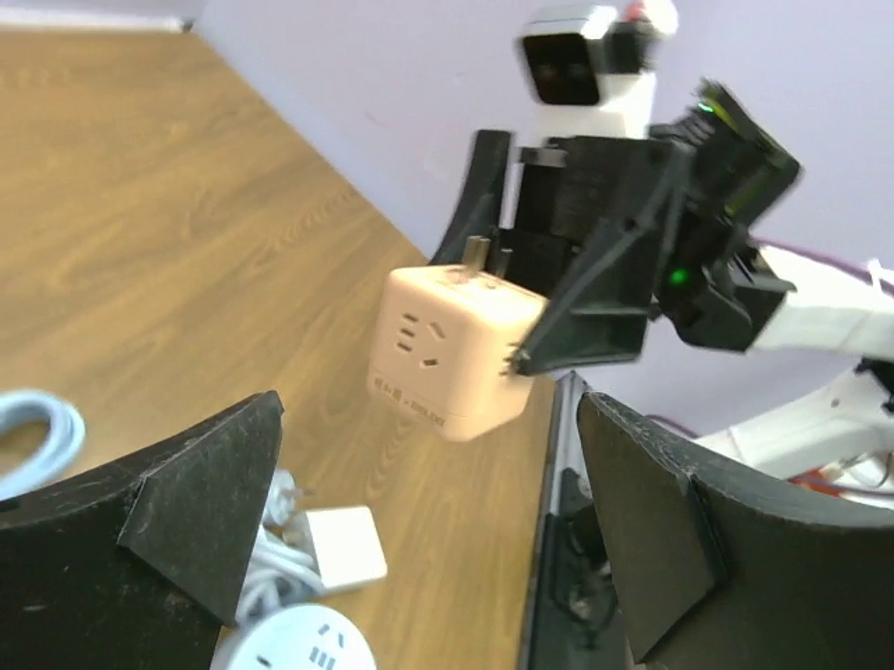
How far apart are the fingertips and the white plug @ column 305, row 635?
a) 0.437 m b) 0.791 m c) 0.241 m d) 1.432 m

c)

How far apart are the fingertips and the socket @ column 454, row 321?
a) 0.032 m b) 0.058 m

b)

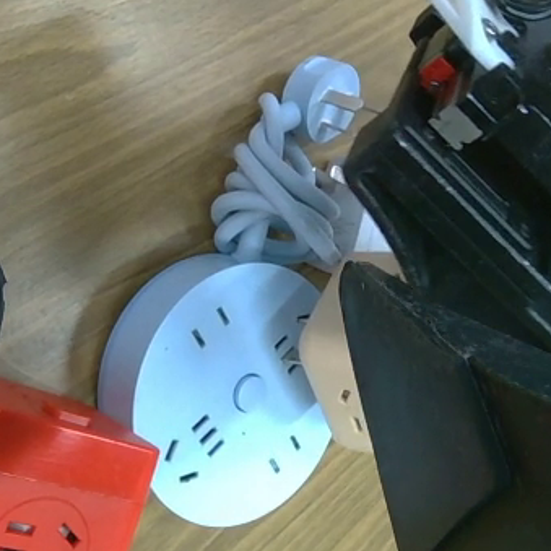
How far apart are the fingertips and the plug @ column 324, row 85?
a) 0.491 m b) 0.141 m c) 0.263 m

b)

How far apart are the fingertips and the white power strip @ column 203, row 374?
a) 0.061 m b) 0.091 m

b)

